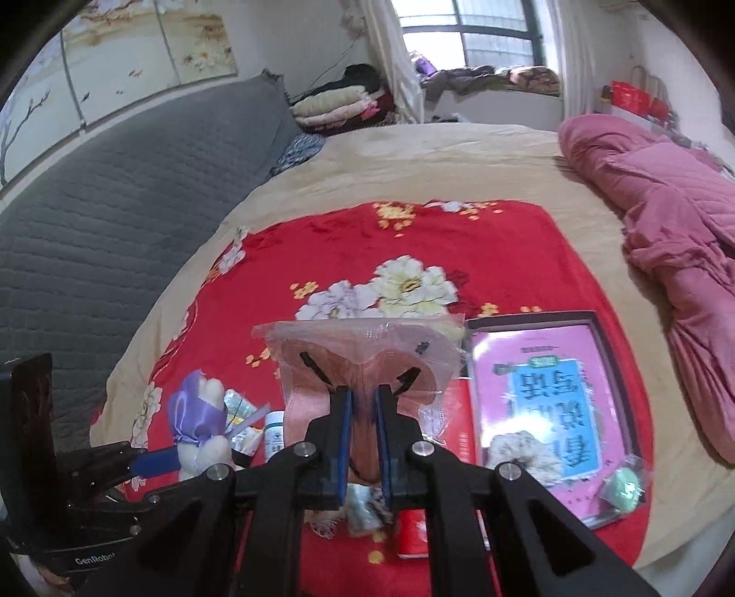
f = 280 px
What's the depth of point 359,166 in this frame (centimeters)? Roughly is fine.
About 99 centimeters.
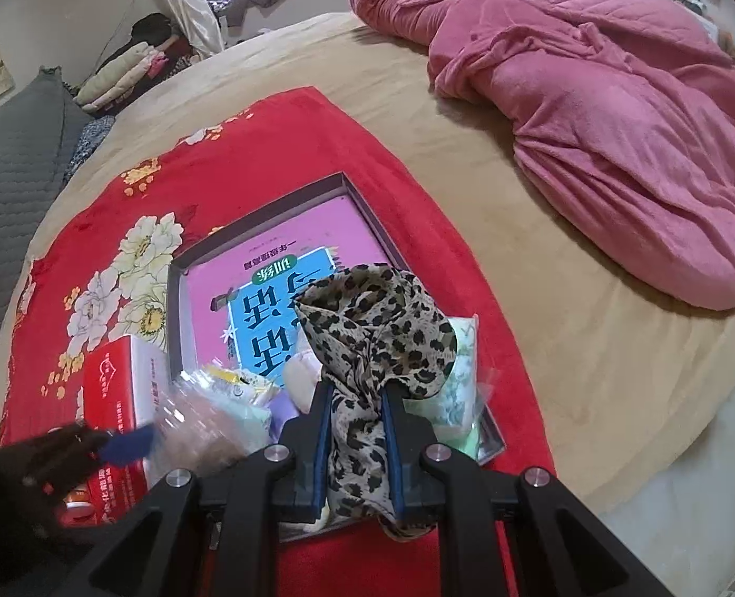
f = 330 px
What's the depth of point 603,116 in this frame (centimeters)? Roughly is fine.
About 20 centimeters.
